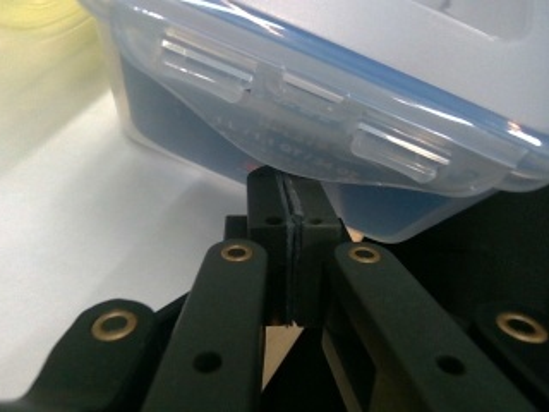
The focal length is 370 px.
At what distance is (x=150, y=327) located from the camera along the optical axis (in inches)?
2.34

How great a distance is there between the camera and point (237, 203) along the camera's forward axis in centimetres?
12.3

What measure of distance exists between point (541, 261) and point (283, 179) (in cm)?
11.2

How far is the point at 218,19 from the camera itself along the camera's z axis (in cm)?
7.3

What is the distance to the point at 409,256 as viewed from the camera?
16.3 centimetres

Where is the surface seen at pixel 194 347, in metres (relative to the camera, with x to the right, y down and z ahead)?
(-0.012, 0.021, 0.054)

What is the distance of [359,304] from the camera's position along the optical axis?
66 millimetres

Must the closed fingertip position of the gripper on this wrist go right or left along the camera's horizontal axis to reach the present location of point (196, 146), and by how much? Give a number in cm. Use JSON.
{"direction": "left", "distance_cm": 3.1}

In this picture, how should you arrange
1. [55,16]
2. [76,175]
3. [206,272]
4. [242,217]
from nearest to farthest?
[206,272] < [242,217] < [76,175] < [55,16]

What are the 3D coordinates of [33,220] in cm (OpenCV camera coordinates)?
(-7.3, 0.4, 10.9)

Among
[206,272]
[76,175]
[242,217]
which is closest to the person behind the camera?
[206,272]

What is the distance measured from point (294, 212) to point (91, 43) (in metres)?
0.11

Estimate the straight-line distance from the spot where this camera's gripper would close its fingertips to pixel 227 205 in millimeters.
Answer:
24

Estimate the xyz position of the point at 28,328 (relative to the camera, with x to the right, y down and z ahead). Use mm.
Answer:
(-67, 33, 97)

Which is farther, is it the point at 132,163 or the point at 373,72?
the point at 132,163

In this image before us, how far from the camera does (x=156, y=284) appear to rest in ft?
0.36

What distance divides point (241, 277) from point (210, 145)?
6.7 centimetres

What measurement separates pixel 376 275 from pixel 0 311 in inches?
3.87

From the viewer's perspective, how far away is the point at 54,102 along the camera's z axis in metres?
0.13

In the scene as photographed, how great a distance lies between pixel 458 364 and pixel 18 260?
112 millimetres

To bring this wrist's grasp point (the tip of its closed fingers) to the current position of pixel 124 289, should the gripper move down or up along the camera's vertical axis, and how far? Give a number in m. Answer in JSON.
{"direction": "down", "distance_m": 0.023}

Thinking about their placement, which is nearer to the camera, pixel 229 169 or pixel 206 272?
pixel 206 272

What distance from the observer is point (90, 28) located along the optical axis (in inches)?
5.73

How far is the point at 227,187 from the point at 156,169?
0.03m

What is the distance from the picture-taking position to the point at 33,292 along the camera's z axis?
10.1 cm

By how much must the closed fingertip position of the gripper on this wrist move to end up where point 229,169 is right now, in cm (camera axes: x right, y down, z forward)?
(-1.9, -1.4, 1.3)

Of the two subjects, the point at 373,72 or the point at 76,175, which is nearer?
the point at 373,72
